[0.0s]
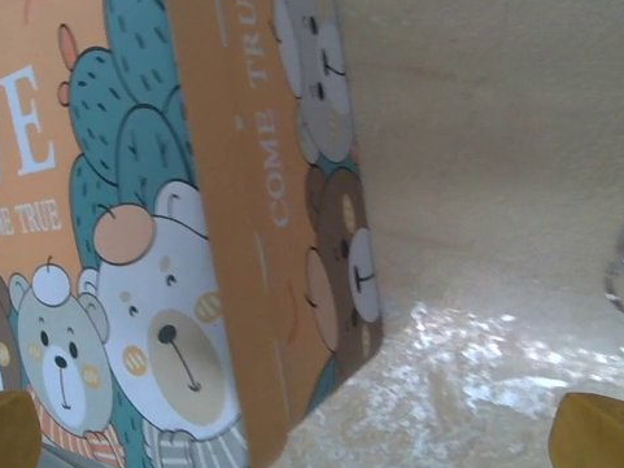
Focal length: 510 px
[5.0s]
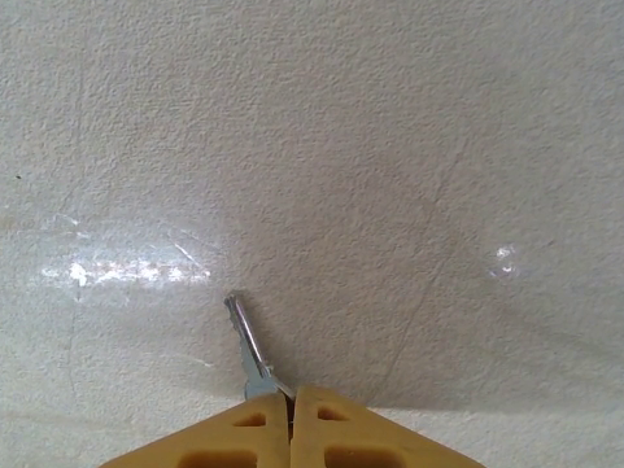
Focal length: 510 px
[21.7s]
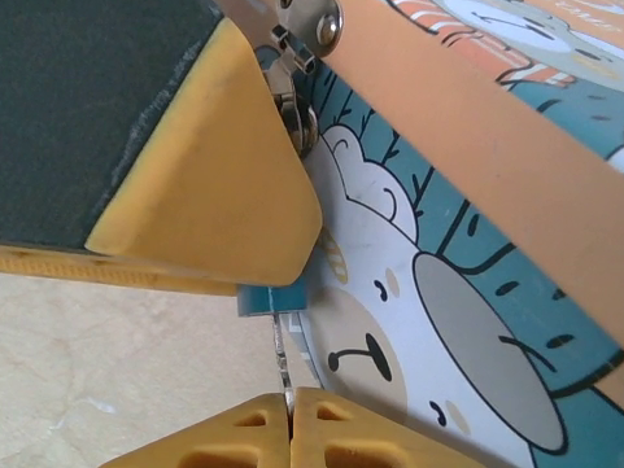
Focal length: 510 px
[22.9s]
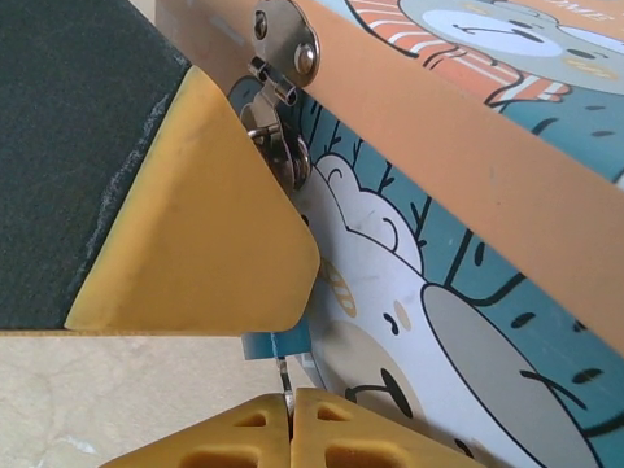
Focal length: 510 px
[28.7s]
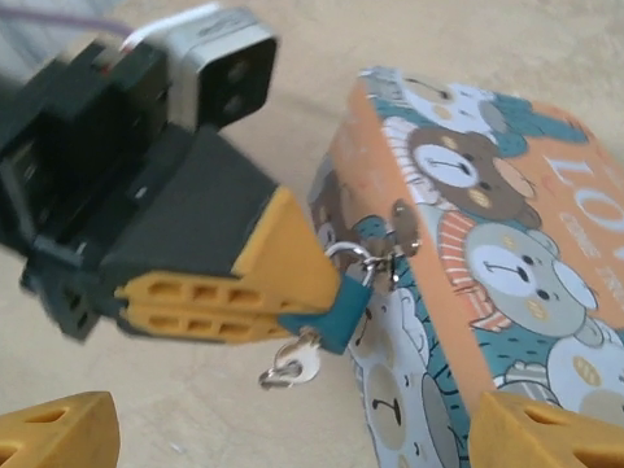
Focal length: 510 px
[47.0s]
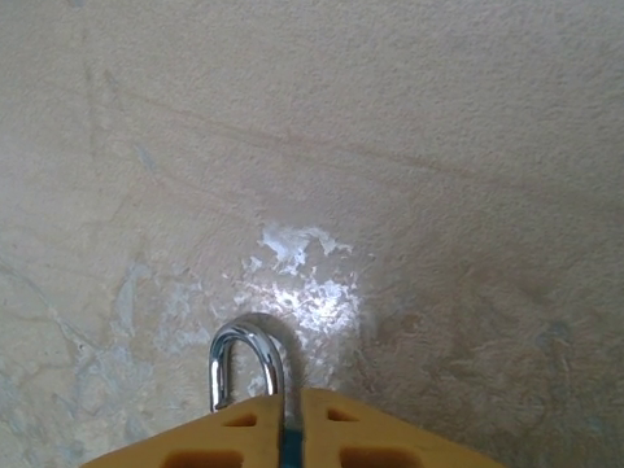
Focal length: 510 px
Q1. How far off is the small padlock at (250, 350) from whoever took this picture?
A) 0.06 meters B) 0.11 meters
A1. B

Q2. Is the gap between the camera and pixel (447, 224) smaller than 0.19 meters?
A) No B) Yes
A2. B

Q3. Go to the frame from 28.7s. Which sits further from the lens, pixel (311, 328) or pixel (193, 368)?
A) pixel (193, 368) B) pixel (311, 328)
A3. A

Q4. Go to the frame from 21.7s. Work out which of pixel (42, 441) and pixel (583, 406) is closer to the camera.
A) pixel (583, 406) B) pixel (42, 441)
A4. A

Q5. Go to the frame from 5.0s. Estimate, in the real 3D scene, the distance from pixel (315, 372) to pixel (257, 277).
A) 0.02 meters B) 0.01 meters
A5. A

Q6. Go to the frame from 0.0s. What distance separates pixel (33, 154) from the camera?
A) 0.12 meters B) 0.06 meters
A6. A

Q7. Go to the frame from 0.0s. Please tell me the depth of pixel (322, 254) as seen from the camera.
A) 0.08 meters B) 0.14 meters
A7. B

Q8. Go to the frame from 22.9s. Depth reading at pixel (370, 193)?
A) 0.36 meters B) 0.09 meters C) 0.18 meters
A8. B

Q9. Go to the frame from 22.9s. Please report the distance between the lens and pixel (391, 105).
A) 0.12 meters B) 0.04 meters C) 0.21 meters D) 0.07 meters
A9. D

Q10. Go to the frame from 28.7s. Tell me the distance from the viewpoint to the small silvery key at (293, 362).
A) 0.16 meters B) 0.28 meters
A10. A

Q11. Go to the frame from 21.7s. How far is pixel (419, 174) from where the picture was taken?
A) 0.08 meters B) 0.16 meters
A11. A

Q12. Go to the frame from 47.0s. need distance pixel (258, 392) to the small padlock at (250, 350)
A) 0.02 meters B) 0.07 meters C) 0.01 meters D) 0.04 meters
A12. C

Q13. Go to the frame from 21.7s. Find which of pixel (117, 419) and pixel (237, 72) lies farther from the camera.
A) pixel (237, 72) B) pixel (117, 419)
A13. B

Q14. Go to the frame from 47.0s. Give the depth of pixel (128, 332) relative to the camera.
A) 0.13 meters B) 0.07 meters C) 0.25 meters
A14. A

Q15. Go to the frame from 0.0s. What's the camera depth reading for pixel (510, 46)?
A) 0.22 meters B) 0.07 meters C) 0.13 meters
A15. C

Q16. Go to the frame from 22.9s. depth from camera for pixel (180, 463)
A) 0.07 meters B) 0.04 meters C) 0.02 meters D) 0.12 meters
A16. A

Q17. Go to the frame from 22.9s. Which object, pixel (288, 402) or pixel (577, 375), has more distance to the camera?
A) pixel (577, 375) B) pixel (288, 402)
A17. B

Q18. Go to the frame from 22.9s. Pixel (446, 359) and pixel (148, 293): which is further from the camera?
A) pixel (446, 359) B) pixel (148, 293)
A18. A

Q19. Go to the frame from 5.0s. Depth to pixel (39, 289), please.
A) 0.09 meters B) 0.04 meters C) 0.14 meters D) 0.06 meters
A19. A

